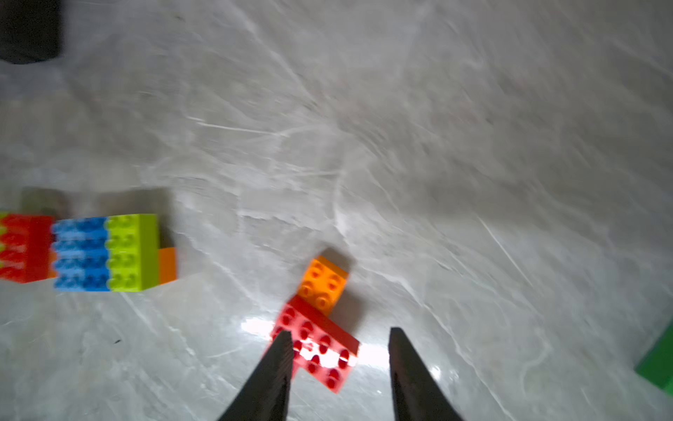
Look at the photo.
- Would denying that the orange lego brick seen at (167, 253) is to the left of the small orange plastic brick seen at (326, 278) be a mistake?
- Yes.
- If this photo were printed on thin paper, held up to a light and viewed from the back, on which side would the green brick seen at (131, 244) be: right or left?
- Right.
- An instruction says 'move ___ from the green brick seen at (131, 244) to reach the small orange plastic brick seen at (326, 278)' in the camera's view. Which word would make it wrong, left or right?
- Left.
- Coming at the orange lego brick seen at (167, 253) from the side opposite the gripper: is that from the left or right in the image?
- Left.
